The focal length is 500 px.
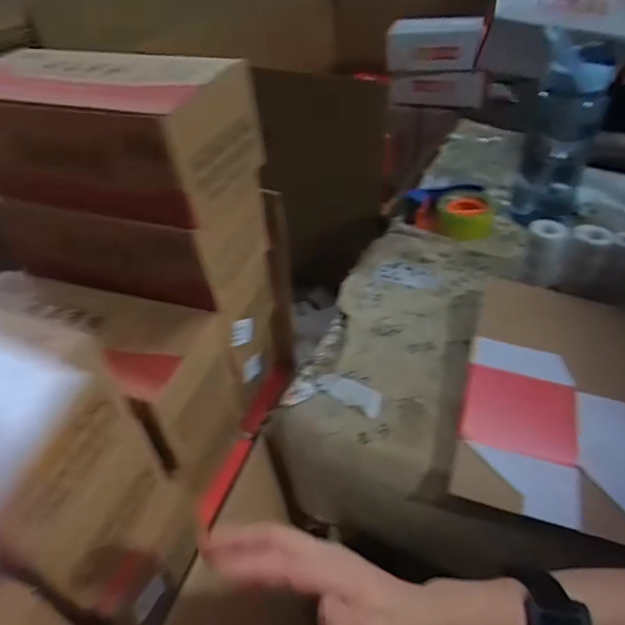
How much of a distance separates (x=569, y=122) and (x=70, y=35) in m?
2.463

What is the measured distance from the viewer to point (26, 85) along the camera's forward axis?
1.646 feet

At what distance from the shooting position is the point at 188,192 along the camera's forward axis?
1.452 feet

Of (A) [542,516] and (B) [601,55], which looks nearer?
(A) [542,516]

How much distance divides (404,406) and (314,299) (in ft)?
2.081

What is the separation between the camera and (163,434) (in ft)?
1.566

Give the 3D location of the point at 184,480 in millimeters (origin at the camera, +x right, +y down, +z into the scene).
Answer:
(-135, 177, 529)

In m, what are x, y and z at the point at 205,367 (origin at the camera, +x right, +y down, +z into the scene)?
(-0.114, 0.058, 0.535)

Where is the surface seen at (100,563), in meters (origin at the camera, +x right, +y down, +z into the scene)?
(-0.178, 0.210, 0.420)

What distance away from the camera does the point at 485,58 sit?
1.173 metres

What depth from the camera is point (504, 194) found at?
1.047m

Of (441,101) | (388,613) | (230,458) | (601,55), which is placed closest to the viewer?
(388,613)

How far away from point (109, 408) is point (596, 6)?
116.7cm

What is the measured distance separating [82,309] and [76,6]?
2429mm

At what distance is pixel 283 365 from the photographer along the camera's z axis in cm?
74.4

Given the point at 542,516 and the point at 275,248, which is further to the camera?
the point at 275,248

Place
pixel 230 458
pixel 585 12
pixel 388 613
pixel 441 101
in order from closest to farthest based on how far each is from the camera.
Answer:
pixel 388 613 → pixel 230 458 → pixel 585 12 → pixel 441 101

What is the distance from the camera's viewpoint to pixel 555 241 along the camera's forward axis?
0.804 m

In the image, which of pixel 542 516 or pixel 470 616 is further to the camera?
pixel 542 516

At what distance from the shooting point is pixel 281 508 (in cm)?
66.5

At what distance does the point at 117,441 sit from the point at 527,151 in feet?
2.774

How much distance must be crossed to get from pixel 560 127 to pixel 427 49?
917 mm

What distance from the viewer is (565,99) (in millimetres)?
803
